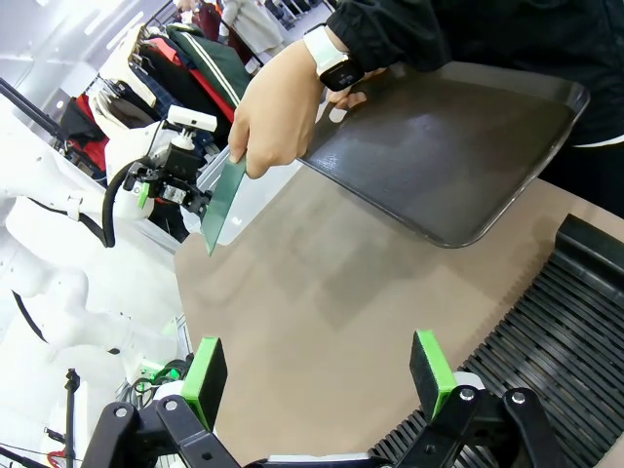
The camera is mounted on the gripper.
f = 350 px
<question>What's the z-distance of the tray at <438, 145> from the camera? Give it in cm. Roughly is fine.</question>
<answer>Close to 41 cm.</answer>
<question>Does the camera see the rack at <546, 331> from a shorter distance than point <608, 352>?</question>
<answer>no</answer>
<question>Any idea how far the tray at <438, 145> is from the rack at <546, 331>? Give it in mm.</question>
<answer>Estimated: 252 mm.</answer>
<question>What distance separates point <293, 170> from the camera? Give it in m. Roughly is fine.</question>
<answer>It's about 0.79 m away.</answer>
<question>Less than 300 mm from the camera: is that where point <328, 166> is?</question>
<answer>no</answer>
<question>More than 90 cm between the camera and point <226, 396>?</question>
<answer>no</answer>
